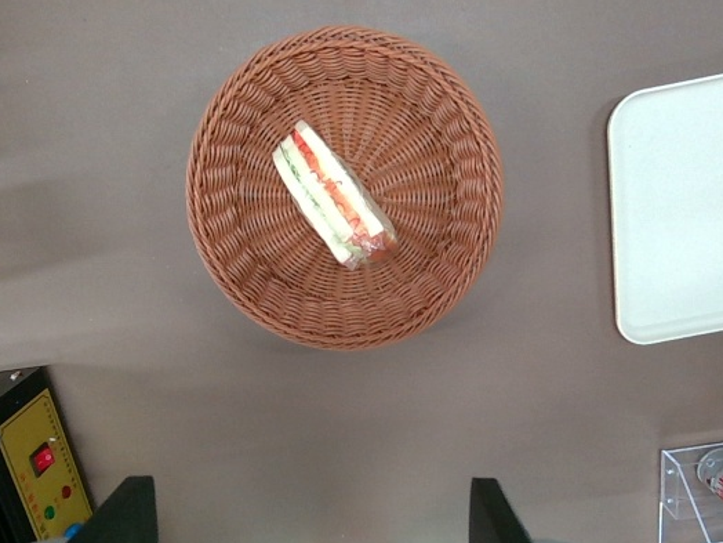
the round reddish-brown wicker basket width estimate = 29.0 centimetres
the yellow panel/the sandwich farther from lens = the yellow panel
3D distance between the round reddish-brown wicker basket near [243, 265] and the yellow panel near [43, 466] = 30.6 centimetres
